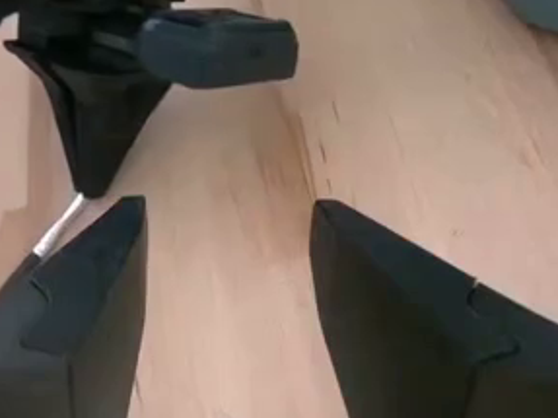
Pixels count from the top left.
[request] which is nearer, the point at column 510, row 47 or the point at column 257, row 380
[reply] Closer: the point at column 257, row 380
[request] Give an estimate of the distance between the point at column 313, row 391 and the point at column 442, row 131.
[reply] They're about 0.12 m apart.
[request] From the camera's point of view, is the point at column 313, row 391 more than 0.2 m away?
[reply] yes
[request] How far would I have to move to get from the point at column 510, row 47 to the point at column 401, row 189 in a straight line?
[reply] About 0.09 m apart.
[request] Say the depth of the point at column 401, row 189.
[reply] About 0.28 m from the camera.
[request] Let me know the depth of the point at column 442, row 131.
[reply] Estimated at 0.29 m.
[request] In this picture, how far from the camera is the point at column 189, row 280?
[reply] The point at column 189, row 280 sits about 0.28 m away.
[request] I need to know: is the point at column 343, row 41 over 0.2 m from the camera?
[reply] yes
